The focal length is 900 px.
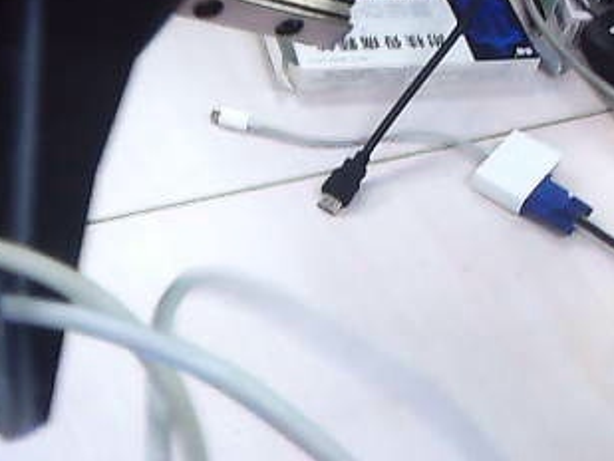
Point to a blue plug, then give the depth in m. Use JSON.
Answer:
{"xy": [527, 171], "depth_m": 0.617}

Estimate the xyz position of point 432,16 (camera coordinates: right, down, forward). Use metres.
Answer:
(0.095, -0.161, 0.699)

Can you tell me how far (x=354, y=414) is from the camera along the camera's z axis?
0.494 m

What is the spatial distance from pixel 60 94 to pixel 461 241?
1.555 feet

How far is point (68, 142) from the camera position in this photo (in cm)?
13.3

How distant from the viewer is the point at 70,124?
13.4 centimetres

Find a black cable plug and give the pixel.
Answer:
[342, 193]

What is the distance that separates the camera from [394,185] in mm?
611

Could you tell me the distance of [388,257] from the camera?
0.571 meters

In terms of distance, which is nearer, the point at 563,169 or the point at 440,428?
the point at 440,428

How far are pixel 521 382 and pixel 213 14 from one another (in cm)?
38.9

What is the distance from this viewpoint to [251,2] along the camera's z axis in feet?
0.610

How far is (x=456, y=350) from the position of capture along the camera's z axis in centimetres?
53.1

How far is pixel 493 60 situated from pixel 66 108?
1.905ft

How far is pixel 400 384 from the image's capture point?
511 millimetres

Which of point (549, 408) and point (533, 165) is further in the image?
point (533, 165)

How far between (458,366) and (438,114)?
0.705ft

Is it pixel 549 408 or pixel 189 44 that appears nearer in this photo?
pixel 549 408

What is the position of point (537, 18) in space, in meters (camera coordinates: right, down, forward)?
(0.180, -0.164, 0.720)
